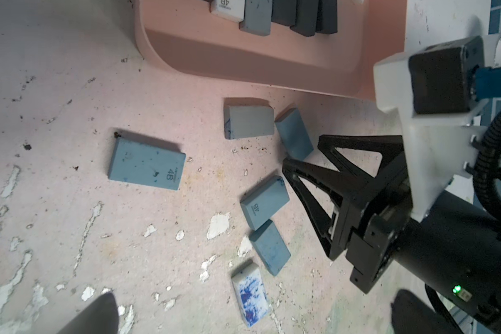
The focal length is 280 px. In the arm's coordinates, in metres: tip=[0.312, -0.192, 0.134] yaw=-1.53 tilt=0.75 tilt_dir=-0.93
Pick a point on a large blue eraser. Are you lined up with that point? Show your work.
Large blue eraser: pixel (148, 165)
Where the gripper would land, going straight down: (146, 206)
Gap right in the picture ≈ -0.002 m
Gap up in the picture ≈ 0.028 m
Picture right, in the arm's axes = (cos(yaw), sin(yaw)) = (cos(-1.53), sin(-1.53)) = (0.041, -0.999)
Picture up, in the arm's axes = (-sin(yaw), cos(yaw)) = (0.999, 0.041)
Move = gap right · picture right + gap up · picture up = -0.002 · (0.041, -0.999) + 0.028 · (0.999, 0.041) = (0.028, 0.003) m
Goal = tip + move = (0.312, -0.192) + (0.028, 0.003) = (0.340, -0.189) m
Length of the move = √(0.028² + 0.003²) = 0.028 m
Lined up (within 0.02 m)? 0.028 ≥ 0.02, so no
